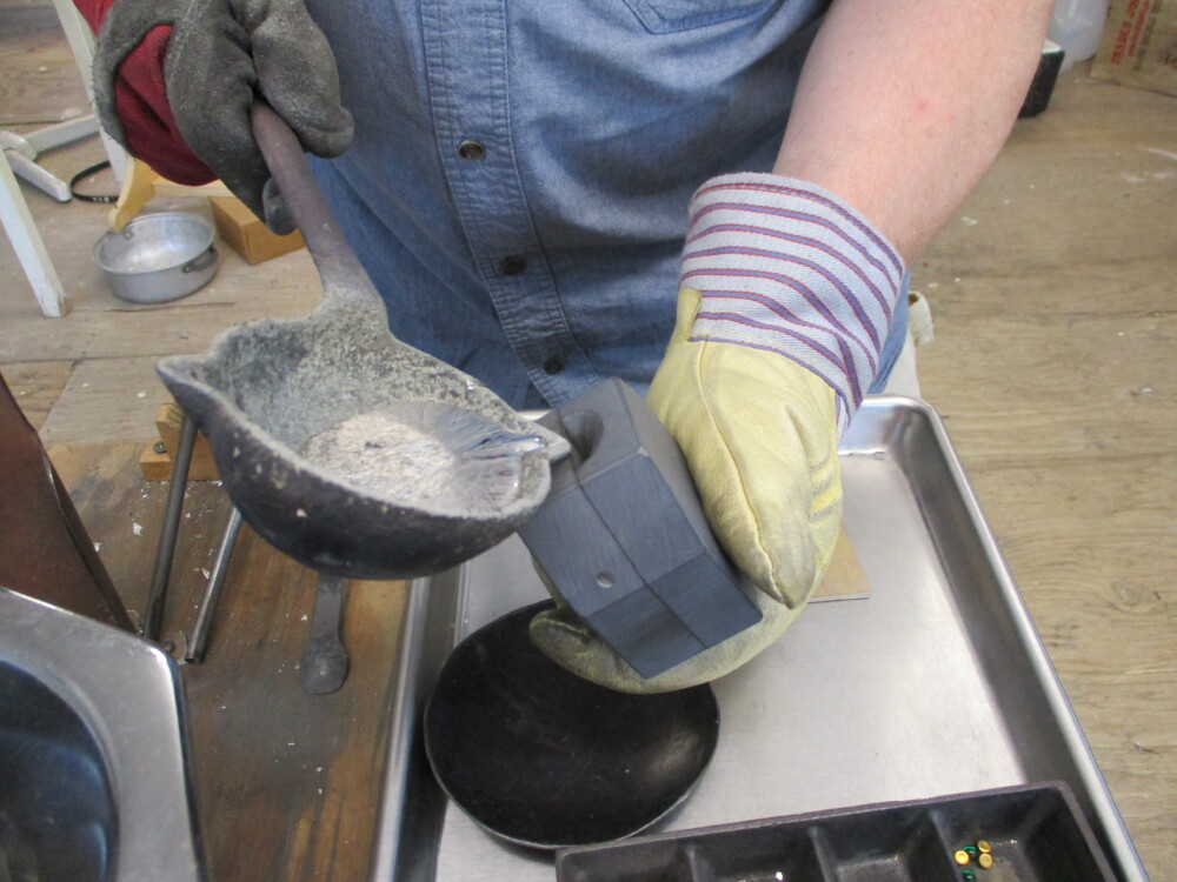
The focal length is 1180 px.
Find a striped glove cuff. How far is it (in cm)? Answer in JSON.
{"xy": [793, 279], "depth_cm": 53.7}
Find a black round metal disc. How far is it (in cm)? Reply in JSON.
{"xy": [559, 743], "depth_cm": 56.3}
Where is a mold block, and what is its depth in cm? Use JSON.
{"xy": [634, 535], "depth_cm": 45.6}
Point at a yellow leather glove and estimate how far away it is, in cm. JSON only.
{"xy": [760, 396], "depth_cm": 52.2}
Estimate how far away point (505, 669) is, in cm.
58.9
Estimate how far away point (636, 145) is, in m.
0.671
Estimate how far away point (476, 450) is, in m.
0.465
